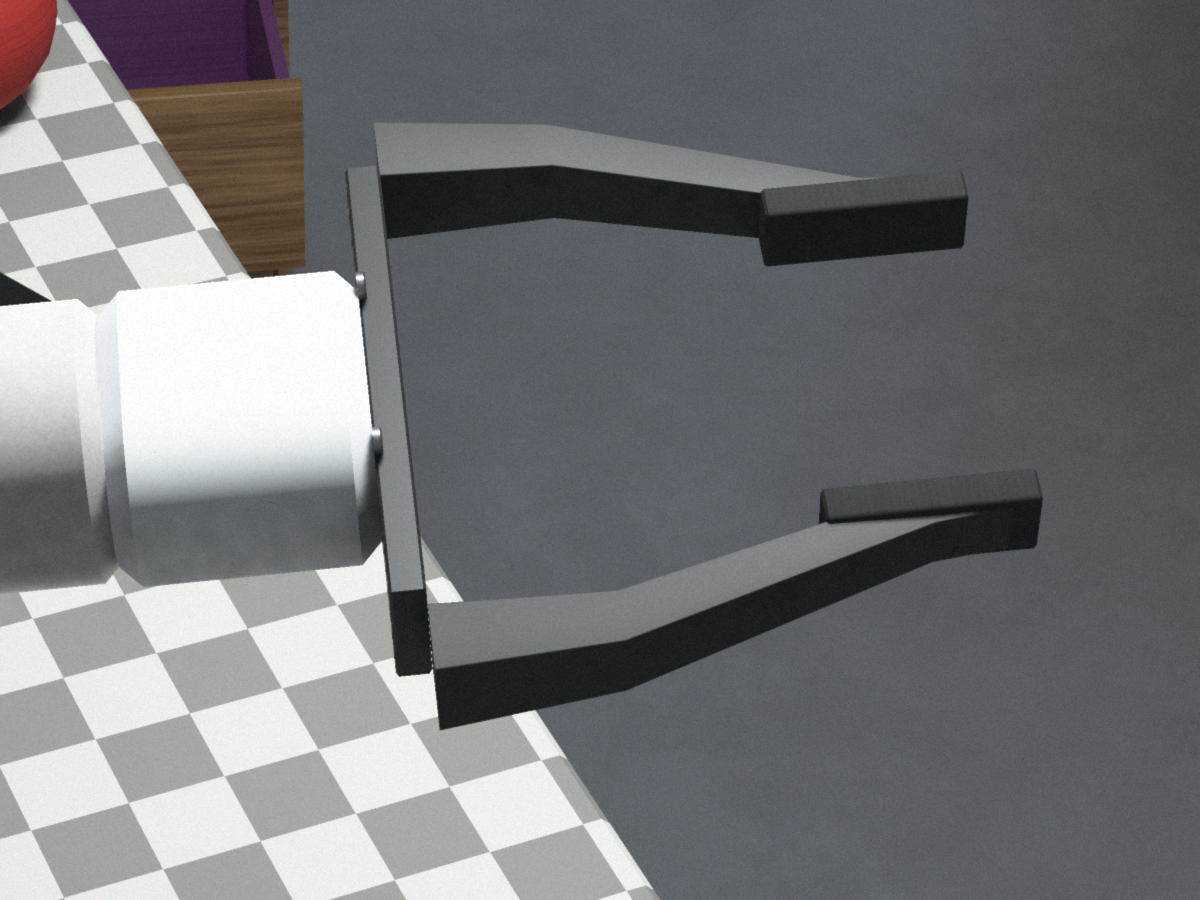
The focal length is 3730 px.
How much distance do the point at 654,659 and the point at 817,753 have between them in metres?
1.534

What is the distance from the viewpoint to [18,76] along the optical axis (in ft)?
3.152

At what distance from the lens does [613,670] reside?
0.595 metres

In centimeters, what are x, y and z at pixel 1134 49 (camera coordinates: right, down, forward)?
(39.1, -29.3, 273.0)

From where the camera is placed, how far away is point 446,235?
98.83 inches

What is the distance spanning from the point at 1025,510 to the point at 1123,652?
161.2 cm

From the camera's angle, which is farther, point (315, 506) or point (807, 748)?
point (807, 748)

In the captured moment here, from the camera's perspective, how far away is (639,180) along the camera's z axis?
0.654 metres

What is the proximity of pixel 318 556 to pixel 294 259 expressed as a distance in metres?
1.609

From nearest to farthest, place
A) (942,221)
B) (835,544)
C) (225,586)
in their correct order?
(835,544)
(942,221)
(225,586)

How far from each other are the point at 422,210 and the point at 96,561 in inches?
3.65

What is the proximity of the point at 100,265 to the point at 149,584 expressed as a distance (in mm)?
327

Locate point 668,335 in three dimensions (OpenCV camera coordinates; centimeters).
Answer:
(4.5, -7.5, 243.0)

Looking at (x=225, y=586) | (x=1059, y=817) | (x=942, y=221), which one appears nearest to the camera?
(x=942, y=221)

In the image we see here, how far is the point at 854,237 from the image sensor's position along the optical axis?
65.4 centimetres

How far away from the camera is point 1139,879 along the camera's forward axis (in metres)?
2.050

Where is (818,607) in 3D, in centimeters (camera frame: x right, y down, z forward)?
(3.6, 2.6, 60.8)

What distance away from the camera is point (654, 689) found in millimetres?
2158

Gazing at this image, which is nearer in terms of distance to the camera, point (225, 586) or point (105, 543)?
point (105, 543)

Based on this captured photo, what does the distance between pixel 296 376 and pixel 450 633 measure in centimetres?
5.3

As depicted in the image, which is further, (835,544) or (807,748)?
(807,748)

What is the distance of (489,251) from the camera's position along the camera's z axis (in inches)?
98.32

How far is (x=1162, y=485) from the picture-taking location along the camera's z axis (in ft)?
7.630
